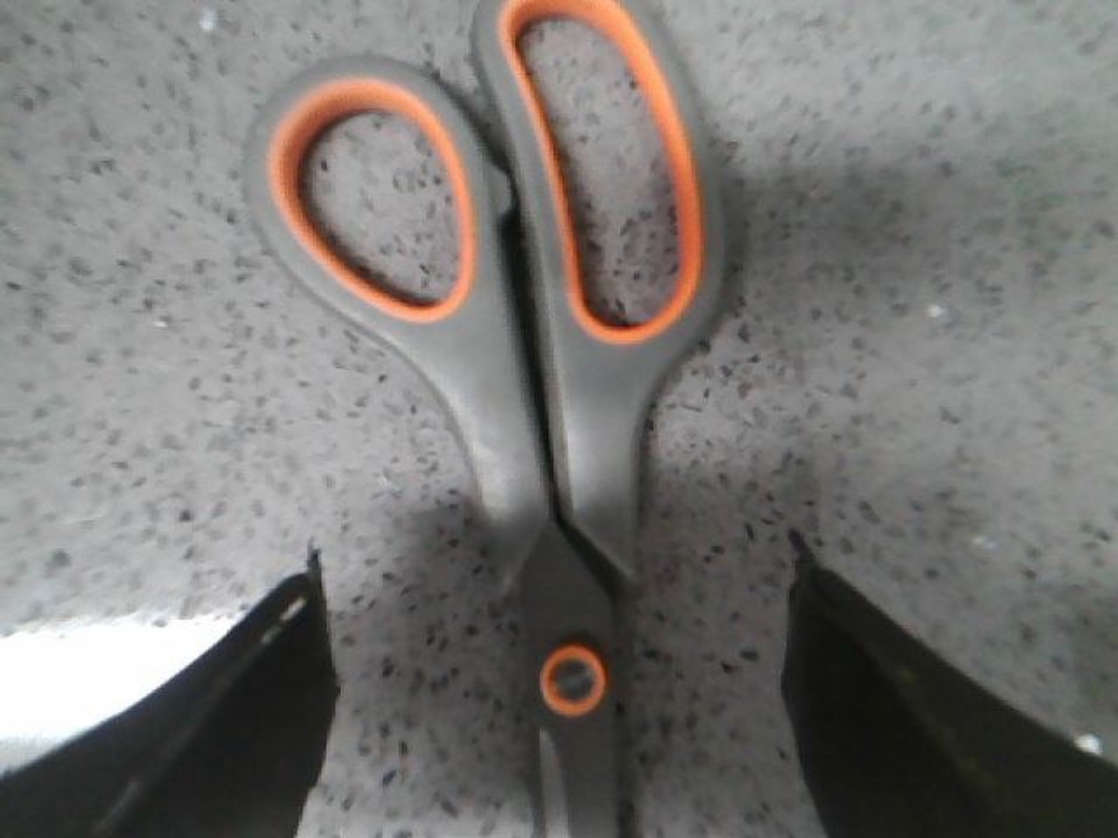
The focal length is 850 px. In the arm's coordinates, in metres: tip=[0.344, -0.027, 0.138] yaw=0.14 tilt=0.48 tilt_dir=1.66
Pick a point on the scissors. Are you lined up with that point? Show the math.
Scissors: at (556, 479)
Spot straight below the gripper: (565, 608)
Offset right in the image ≈ -0.001 m
Offset up in the image ≈ 0.022 m
Image right, in the arm's axes = (cos(yaw), sin(yaw)) = (cos(0.14), sin(0.14)) = (0.990, 0.140)
Image up, in the arm's axes = (-sin(yaw), cos(yaw)) = (-0.140, 0.990)
Move = offset right × image right + offset up × image up = -0.001 × (0.990, 0.140) + 0.022 × (-0.140, 0.990) = (-0.004, 0.022) m
Target = tip + move = (0.344, -0.027) + (-0.004, 0.022) = (0.340, -0.005) m
Distance to move = √((-0.004)² + 0.022²) = 0.022 m
Lined up (within 0.02 m)? 0.022 ≥ 0.02, so no
